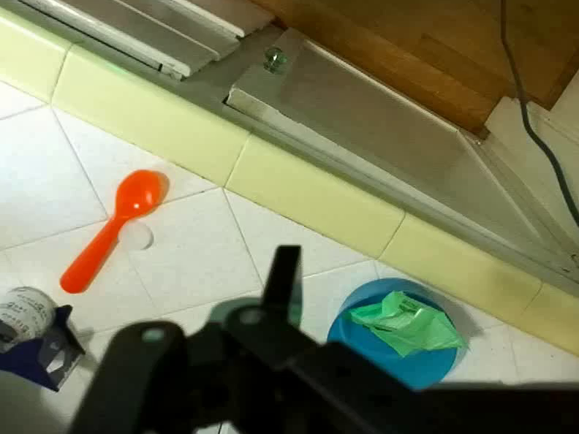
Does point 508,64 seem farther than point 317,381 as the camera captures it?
Yes

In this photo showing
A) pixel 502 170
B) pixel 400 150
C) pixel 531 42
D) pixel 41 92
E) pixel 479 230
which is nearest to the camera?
pixel 41 92

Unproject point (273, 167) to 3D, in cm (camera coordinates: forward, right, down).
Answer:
(46.9, -1.3, -4.3)

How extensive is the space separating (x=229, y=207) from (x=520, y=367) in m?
0.340

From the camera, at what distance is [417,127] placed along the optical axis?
3.333 feet

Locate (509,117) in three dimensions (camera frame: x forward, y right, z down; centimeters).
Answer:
(128.2, 54.5, -24.8)

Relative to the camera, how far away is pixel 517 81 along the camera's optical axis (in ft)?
4.192

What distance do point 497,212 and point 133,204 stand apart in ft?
1.487

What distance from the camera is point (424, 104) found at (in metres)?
1.351

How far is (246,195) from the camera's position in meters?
0.483

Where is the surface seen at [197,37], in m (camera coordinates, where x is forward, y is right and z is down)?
(0.695, -0.115, -0.229)

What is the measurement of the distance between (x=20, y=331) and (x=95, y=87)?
229 mm

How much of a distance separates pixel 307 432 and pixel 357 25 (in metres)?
1.307

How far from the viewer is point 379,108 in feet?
3.145

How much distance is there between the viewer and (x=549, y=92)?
131.1cm

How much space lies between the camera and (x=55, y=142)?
482 mm

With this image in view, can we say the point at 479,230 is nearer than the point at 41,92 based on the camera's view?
No

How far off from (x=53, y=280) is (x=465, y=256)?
393 millimetres

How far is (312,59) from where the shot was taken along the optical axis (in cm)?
109.3

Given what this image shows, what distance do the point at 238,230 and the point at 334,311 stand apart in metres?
0.125

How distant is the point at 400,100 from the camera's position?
1262 mm

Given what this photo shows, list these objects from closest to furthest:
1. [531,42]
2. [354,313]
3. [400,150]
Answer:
[354,313], [400,150], [531,42]
